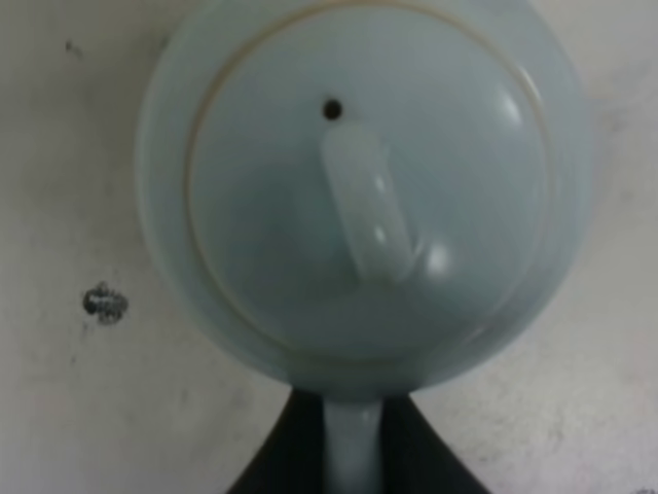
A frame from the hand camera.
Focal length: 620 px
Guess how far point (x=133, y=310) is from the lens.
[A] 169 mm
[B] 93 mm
A
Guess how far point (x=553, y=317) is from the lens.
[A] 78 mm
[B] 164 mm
B
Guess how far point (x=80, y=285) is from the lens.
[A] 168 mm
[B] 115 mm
A
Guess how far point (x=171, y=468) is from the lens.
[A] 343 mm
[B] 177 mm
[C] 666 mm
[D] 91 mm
B
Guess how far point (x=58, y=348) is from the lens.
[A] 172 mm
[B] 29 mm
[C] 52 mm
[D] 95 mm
A
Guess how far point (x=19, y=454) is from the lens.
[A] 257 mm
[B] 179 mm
B
